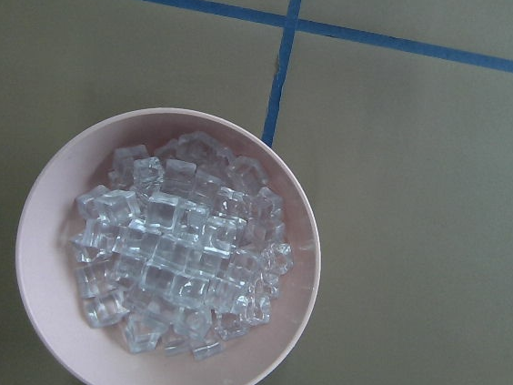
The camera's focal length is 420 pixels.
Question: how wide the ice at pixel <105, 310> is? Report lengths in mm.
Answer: 28

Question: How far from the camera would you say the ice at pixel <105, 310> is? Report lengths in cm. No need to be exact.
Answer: 33

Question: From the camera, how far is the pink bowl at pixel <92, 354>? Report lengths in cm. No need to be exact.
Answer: 31

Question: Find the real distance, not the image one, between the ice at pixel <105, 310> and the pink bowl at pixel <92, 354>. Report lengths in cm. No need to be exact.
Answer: 3

